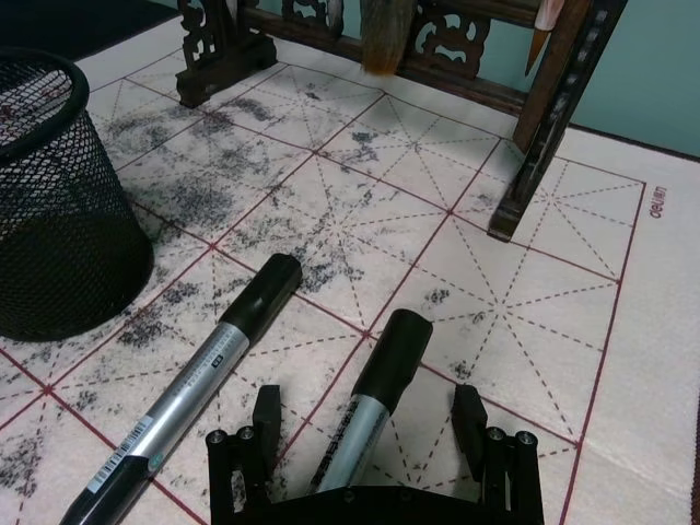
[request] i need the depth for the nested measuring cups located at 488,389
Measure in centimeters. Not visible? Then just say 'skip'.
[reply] skip
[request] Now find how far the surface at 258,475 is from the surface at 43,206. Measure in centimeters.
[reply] 12.5cm.
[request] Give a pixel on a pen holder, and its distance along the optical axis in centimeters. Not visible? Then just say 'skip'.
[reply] 60,218, 16.6cm
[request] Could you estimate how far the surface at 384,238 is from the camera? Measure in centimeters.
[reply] 24.7cm.
